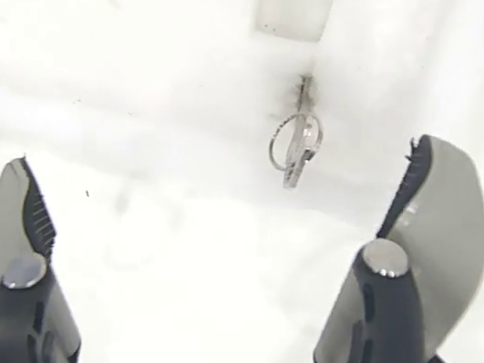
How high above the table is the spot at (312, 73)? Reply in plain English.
Its height is 3.4 cm.
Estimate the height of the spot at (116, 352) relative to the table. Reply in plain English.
It's 0.0 cm up.
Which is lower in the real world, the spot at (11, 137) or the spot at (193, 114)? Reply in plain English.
It's the spot at (11, 137).
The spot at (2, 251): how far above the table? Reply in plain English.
Its height is 11.2 cm.
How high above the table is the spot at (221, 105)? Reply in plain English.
Its height is 3.4 cm.
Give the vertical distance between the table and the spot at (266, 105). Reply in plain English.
It's 3.4 cm up.
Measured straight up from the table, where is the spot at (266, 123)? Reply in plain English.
Its height is 3.5 cm.
